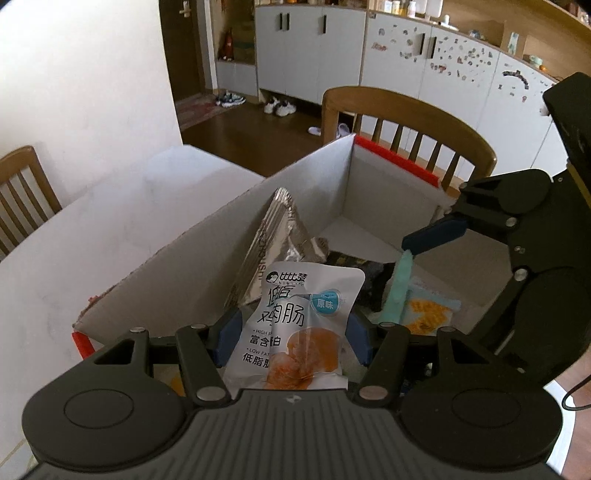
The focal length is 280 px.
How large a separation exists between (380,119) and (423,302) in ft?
1.927

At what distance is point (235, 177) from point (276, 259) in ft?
0.705

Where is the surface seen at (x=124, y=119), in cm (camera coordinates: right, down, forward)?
(-66.0, -50.5, 85.6)

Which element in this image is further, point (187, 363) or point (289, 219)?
point (289, 219)

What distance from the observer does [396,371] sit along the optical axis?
6.7 cm

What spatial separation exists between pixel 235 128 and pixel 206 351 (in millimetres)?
2262

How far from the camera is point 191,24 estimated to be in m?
1.950

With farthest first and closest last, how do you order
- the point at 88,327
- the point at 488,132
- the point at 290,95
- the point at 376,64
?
1. the point at 290,95
2. the point at 376,64
3. the point at 488,132
4. the point at 88,327

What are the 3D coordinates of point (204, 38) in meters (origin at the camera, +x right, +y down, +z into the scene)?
(-0.869, -2.091, 2.076)

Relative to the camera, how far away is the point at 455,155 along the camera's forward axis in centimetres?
54.8

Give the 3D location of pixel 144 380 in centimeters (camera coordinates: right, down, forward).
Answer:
(-3.8, 3.4, 5.8)

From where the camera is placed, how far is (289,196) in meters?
0.212

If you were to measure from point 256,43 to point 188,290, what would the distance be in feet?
8.005

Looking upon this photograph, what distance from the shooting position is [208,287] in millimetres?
201

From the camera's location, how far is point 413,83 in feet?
4.419

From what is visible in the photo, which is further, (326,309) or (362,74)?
(362,74)

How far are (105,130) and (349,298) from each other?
1108 mm

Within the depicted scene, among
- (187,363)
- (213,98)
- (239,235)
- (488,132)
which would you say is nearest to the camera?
(187,363)

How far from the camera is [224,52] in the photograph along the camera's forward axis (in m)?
2.154

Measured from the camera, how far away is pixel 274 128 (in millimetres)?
2057

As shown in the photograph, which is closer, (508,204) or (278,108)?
(508,204)

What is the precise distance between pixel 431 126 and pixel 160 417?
0.694m

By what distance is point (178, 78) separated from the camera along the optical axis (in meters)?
2.252
